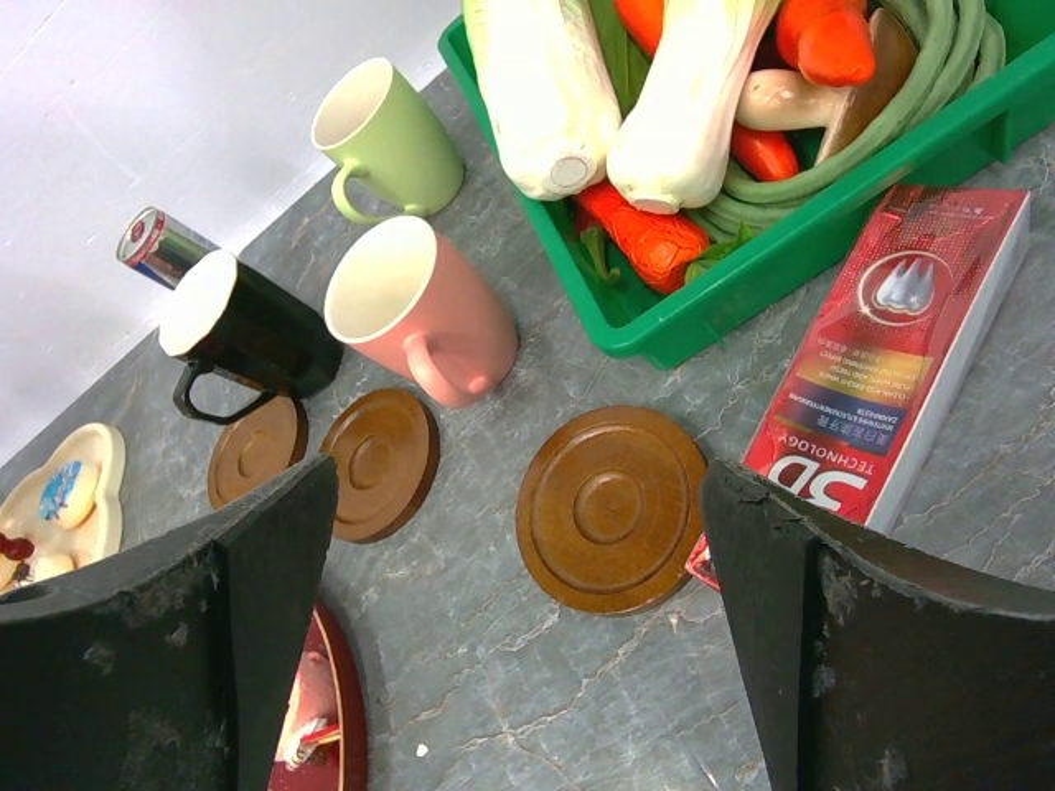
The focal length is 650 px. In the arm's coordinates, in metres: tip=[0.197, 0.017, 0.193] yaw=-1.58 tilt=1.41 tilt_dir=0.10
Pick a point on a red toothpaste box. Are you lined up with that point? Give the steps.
Red toothpaste box: pixel (869, 386)
Going straight down, the gripper lands at: (743, 600)
Error right in the image ≈ 0.073 m
Error up in the image ≈ 0.070 m
Image right, in the arm's axes = (cos(yaw), sin(yaw)) = (cos(-1.58), sin(-1.58)) = (-0.009, -1.000)
Image up, in the arm's axes = (-sin(yaw), cos(yaw)) = (1.000, -0.009)
Move = error right × image right + error up × image up = 0.073 × (-0.009, -1.000) + 0.070 × (1.000, -0.009) = (0.069, -0.074) m
New position = tip + move = (0.197, 0.017) + (0.069, -0.074) = (0.266, -0.057) m
Distance to move = √(0.069² + (-0.074)²) = 0.101 m
Lined up (within 0.02 m)? 0.101 ≥ 0.02, so no
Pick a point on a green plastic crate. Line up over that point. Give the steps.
Green plastic crate: pixel (698, 313)
Going straight down, the gripper lands at: (743, 600)
Error right in the image ≈ 0.014 m, ignoring height (the point only appears left of the landing spot because of the viewpoint)
Error up in the image ≈ 0.119 m
Image right, in the arm's axes = (cos(yaw), sin(yaw)) = (cos(-1.58), sin(-1.58)) = (-0.009, -1.000)
Image up, in the arm's axes = (-sin(yaw), cos(yaw)) = (1.000, -0.009)
Move = error right × image right + error up × image up = 0.014 × (-0.009, -1.000) + 0.119 × (1.000, -0.009) = (0.119, -0.015) m
New position = tip + move = (0.197, 0.017) + (0.119, -0.015) = (0.316, 0.002) m
Distance to move = √(0.119² + (-0.015)²) = 0.120 m
Lined up before moving (within 0.02 m)? 0.120 ≥ 0.02, so no
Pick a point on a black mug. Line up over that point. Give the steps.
Black mug: pixel (233, 325)
Going straight down, the gripper lands at: (743, 600)
Error right in the image ≈ -0.281 m
Error up in the image ≈ 0.194 m
Image right, in the arm's axes = (cos(yaw), sin(yaw)) = (cos(-1.58), sin(-1.58)) = (-0.009, -1.000)
Image up, in the arm's axes = (-sin(yaw), cos(yaw)) = (1.000, -0.009)
Move = error right × image right + error up × image up = -0.281 × (-0.009, -1.000) + 0.194 × (1.000, -0.009) = (0.197, 0.279) m
New position = tip + move = (0.197, 0.017) + (0.197, 0.279) = (0.394, 0.296) m
Distance to move = √(0.197² + 0.279²) = 0.342 m
Lined up before moving (within 0.02 m)? 0.342 ≥ 0.02, so no
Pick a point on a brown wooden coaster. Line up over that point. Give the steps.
Brown wooden coaster: pixel (383, 440)
Going straight down, the gripper lands at: (743, 600)
Error right in the image ≈ -0.223 m
Error up in the image ≈ 0.130 m
Image right, in the arm's axes = (cos(yaw), sin(yaw)) = (cos(-1.58), sin(-1.58)) = (-0.009, -1.000)
Image up, in the arm's axes = (-sin(yaw), cos(yaw)) = (1.000, -0.009)
Move = error right × image right + error up × image up = -0.223 × (-0.009, -1.000) + 0.130 × (1.000, -0.009) = (0.132, 0.222) m
New position = tip + move = (0.197, 0.017) + (0.132, 0.222) = (0.329, 0.239) m
Distance to move = √(0.132² + 0.222²) = 0.258 m
Lined up before moving (within 0.02 m)? 0.258 ≥ 0.02, so no
